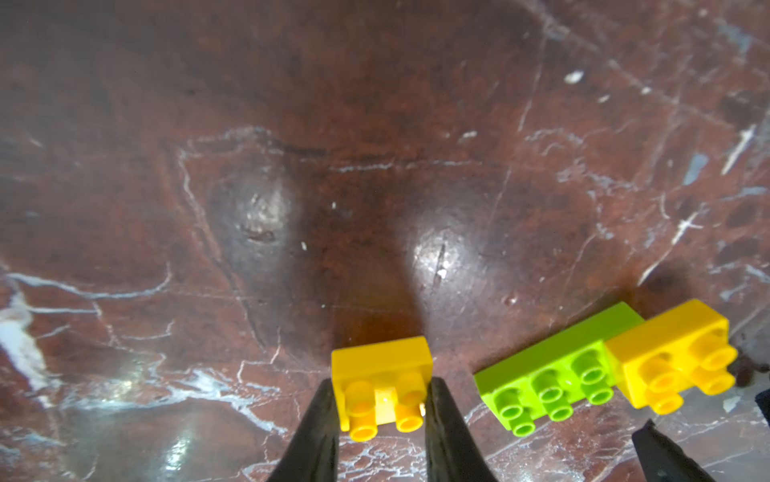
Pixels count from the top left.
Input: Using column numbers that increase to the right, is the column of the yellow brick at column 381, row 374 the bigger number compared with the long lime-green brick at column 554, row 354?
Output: No.
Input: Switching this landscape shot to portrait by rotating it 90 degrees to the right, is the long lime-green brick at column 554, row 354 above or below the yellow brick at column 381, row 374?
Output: Below.
